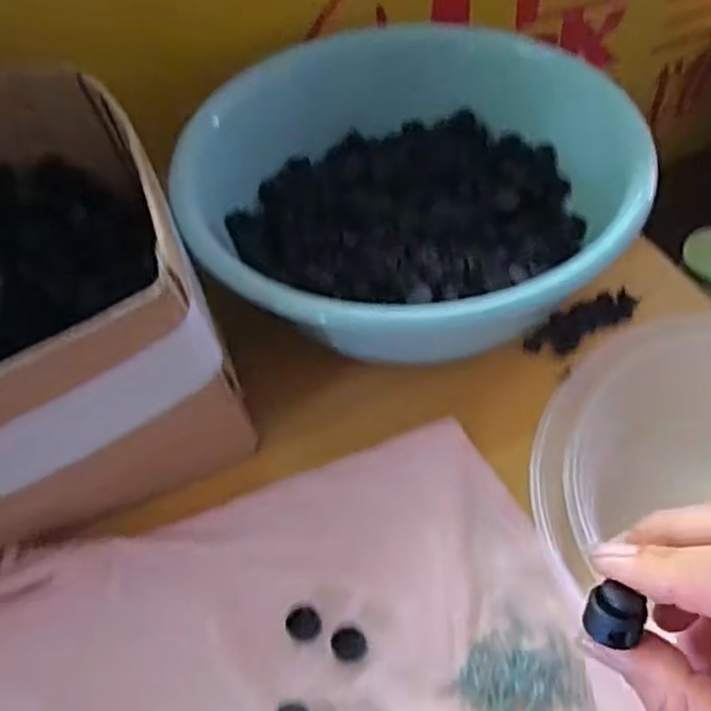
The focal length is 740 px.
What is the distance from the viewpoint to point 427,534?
1.308 ft

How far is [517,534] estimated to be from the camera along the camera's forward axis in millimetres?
399

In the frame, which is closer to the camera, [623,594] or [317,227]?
[623,594]

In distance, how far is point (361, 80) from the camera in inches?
21.25

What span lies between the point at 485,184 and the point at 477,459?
218 millimetres

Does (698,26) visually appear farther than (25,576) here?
Yes

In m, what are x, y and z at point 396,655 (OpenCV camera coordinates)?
(0.021, 0.150, 0.369)

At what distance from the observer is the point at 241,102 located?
1.658 feet

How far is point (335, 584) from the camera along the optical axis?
0.396 m

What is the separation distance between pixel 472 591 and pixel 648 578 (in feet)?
0.645

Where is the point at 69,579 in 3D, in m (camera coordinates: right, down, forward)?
(-0.151, 0.119, 0.416)

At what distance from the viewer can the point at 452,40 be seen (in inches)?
20.82

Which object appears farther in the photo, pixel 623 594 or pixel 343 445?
pixel 343 445

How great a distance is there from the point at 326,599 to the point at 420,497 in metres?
0.073

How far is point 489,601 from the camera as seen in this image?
379 millimetres

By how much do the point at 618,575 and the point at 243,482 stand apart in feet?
0.967

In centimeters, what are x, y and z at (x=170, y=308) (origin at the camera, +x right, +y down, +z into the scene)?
(-8.0, -2.1, 33.9)

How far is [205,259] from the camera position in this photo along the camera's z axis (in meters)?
0.434

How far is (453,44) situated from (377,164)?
0.101 m

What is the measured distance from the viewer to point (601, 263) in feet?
1.322

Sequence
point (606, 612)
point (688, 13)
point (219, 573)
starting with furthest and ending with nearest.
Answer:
point (688, 13), point (219, 573), point (606, 612)

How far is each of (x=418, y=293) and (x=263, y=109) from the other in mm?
203

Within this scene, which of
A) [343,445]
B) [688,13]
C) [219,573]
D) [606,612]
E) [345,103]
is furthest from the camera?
[688,13]
